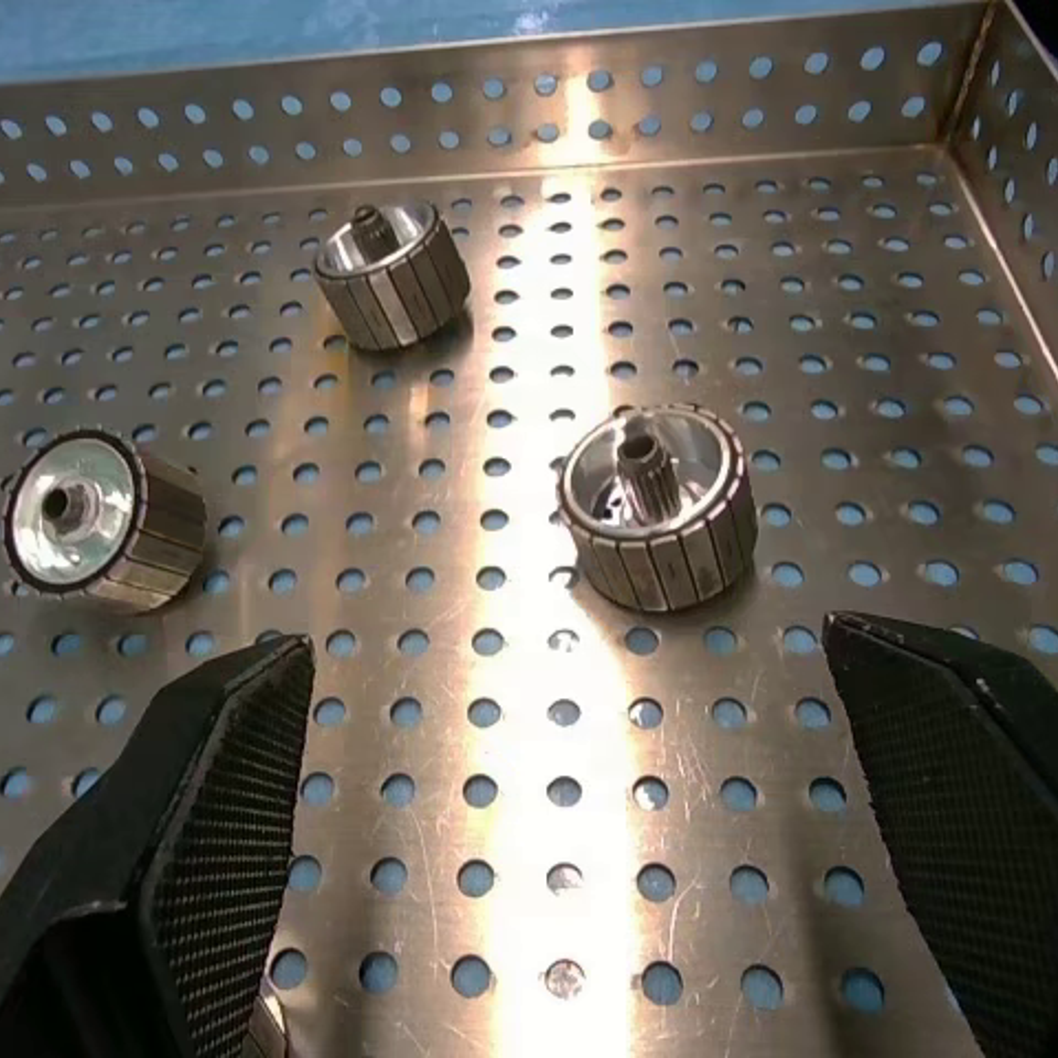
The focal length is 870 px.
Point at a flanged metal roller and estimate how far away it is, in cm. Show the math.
Location: (104, 519)
Opposite edges: (7, 500), (204, 537)
Size in pixels = √((204 − 7)² + (537 − 500)²) = 200 px
Real size ≈ 4.3 cm
Distance from the camera = focal length × real size / size in pixels = 870 × 4.3 / 200 = 18.7 cm
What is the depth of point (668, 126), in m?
0.257
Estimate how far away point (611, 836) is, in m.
0.157
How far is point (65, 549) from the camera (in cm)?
18.5
